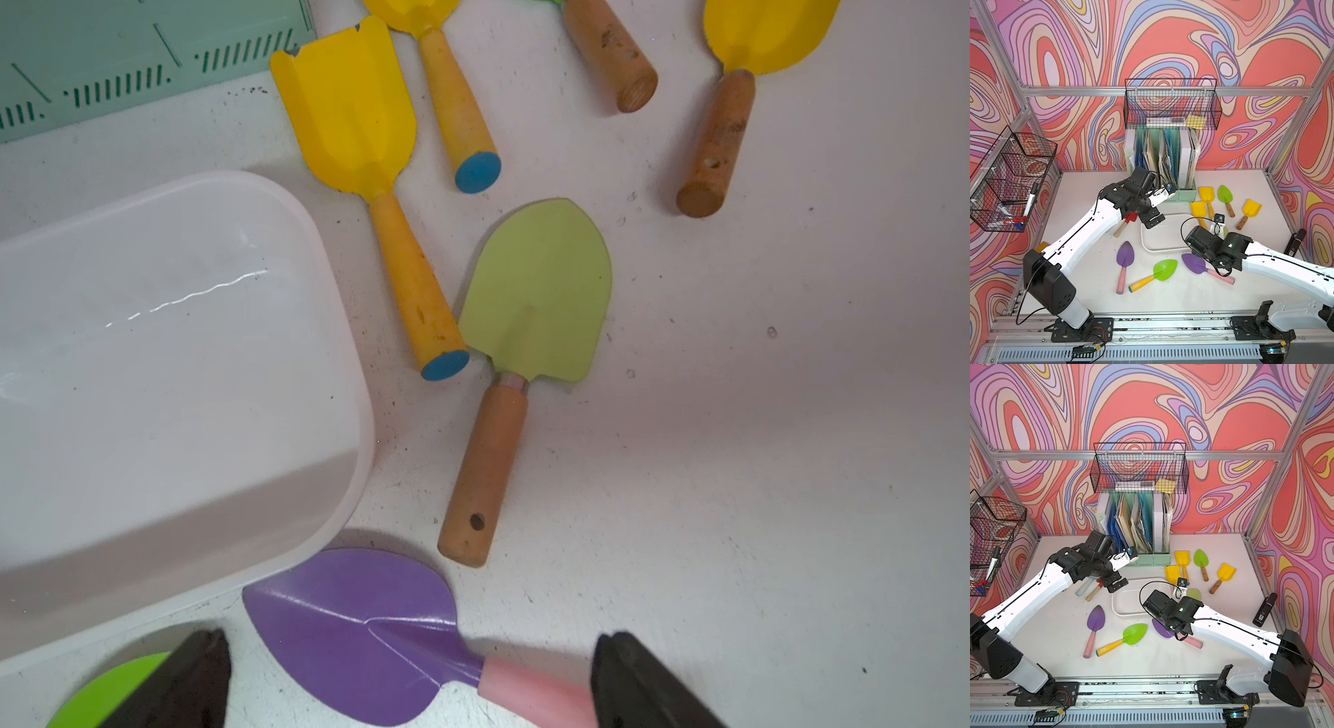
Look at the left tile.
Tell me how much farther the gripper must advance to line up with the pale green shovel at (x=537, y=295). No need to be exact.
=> ~19 cm
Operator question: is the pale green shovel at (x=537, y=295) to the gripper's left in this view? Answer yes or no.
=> no
